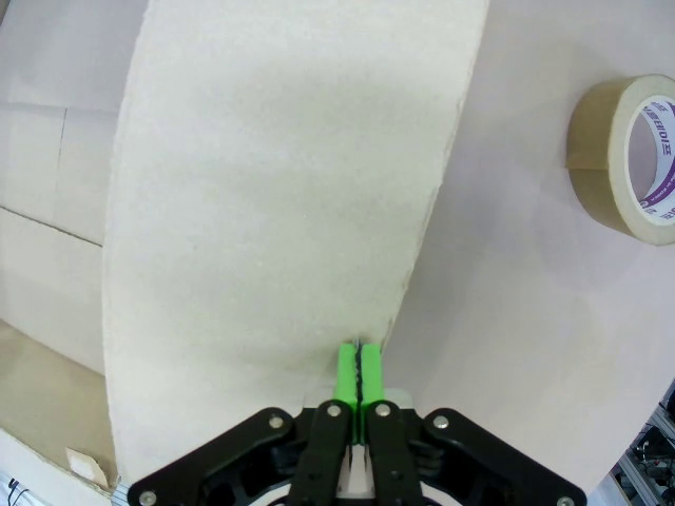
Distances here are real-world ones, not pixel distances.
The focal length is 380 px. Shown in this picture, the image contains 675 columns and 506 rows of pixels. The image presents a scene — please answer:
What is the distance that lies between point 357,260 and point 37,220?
0.280m

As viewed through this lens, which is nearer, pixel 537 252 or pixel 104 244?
pixel 104 244

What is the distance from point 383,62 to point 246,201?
64mm

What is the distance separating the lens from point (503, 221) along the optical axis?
0.757ft

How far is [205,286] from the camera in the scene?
0.133 m

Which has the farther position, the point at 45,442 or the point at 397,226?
the point at 45,442

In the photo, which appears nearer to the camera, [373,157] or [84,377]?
[373,157]

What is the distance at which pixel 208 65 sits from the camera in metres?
0.107

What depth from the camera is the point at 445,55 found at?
104 millimetres

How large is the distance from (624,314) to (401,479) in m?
0.283

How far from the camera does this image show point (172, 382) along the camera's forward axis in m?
0.150

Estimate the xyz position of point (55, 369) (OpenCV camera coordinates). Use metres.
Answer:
(-0.253, 0.096, 0.260)

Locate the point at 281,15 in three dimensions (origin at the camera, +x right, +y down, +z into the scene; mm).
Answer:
(-18, -79, 101)

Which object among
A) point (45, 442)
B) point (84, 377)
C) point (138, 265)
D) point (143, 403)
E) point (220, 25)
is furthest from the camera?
point (84, 377)

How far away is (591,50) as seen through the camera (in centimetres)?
19.0

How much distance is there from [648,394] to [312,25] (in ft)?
1.386

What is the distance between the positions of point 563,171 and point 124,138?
0.252 metres

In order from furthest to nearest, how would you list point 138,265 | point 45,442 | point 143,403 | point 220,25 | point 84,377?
point 84,377 → point 45,442 → point 143,403 → point 138,265 → point 220,25

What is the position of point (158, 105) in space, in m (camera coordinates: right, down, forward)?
(-0.062, -0.053, 0.112)

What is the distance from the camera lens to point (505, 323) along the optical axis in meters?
0.252

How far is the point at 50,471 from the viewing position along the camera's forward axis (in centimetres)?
18.9

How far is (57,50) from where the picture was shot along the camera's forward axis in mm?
197

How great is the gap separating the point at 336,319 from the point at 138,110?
0.105 m
